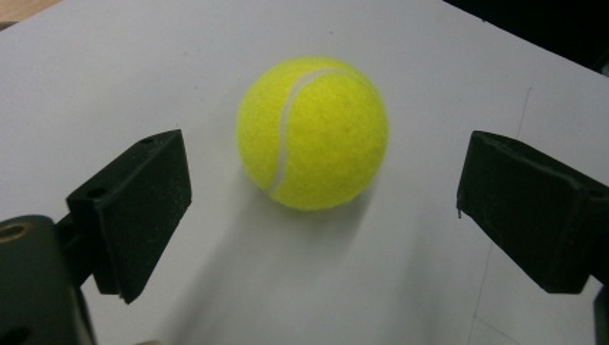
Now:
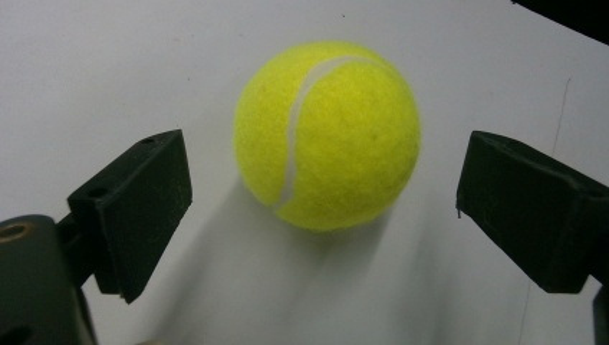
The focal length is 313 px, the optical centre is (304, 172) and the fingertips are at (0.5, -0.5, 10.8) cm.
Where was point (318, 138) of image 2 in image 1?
[303, 131]
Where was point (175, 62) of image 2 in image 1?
[184, 73]
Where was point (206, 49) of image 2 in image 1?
[211, 62]
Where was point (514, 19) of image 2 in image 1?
[482, 35]
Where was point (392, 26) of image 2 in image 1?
[374, 42]
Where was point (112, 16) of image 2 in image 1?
[128, 33]
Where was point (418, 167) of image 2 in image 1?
[387, 157]
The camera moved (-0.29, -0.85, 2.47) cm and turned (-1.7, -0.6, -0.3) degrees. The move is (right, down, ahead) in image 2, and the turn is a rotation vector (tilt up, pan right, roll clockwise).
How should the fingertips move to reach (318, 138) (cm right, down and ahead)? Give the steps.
Same point in image 1: (303, 131)
Lens distortion: small
With the camera's turn undone = (303, 131) rotated by (1.7, 0.6, 0.3) degrees = (307, 122)
Shift in y = 122 - 138 = -16 px
Pixels from centre = 122 - 172 = -50 px
Depth = (focal length * move down - pixels from centre * move ahead) / shift = (313 * (-0.85) - (-50) * 2.47) / (-16) = (-266.05 - (-123.5)) / (-16) = -142.55 / (-16) = 8.9 cm
Right of the camera = (x - centre x) * depth / focal length = (318 - 304) * 8.9 / 313 = 0.4 cm
Down from the camera = (y - centre y) * depth / focal length = (138 - 172) * 8.9 / 313 = -1.0 cm
Offset = (right, down, depth) - fingertips = (0.4, -1.0, 8.9) - (0.5, -0.5, 10.8) = (-0.1, -0.5, -1.9) cm
Between the fingers? maybe
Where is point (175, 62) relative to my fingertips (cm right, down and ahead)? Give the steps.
Same point in image 1: (184, 73)
Lens distortion: small
With the camera's turn undone = (184, 73) rotated by (1.7, 0.6, 0.3) degrees = (187, 62)
Shift in x = 187 - 175 = 12 px
Pixels from centre = 187 - 304 = -117 px
Depth = (focal length * move right - pixels from centre * move ahead) / shift = (313 * (-0.29) - (-117) * 2.47) / 12 = (-90.77 - (-288.99)) / 12 = 198.22 / 12 = 16.5 cm
Right of the camera = (x - centre x) * depth / focal length = (175 - 304) * 16.5 / 313 = -6.8 cm
Down from the camera = (y - centre y) * depth / focal length = (62 - 172) * 16.5 / 313 = -5.8 cm
Offset = (right, down, depth) - fingertips = (-6.8, -5.8, 16.5) - (0.5, -0.5, 10.8) = (-7.3, -5.3, 5.7) cm
Between the fingers? no
